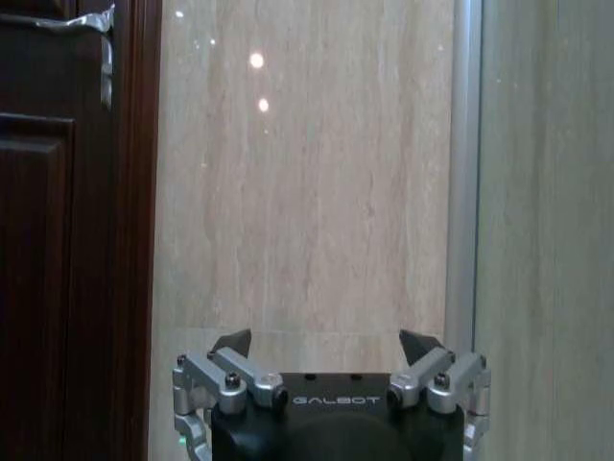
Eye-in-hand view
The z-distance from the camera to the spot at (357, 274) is 57.0 centimeters.
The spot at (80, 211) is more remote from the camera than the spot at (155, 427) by 8.1 centimeters.
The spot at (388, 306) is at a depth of 57.8 centimeters.
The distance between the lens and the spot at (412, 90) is 58.6 centimeters.
